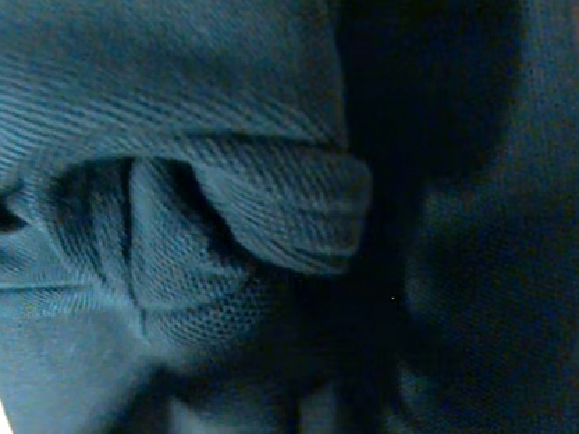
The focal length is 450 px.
> Work out how much the end effector should move sideways and vertically to point at the fabric at 255,164.
Approximately 0.3 cm to the right and 4.6 cm up.
